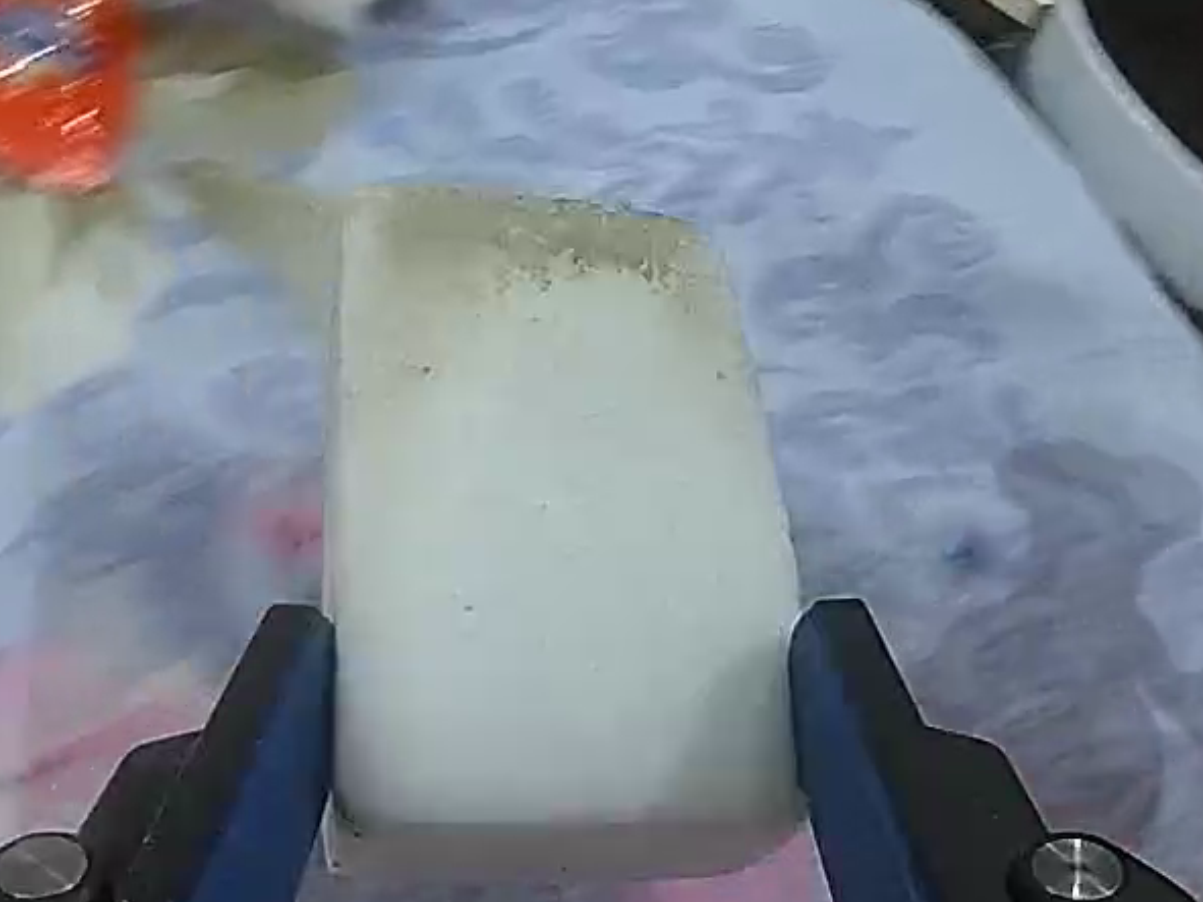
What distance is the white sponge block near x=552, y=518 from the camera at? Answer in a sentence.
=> The scene depth at the white sponge block near x=552, y=518 is 12.3 centimeters.
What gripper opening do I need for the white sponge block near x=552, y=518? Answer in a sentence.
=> To grasp the white sponge block near x=552, y=518, the gripper must open about 4.7 centimeters.
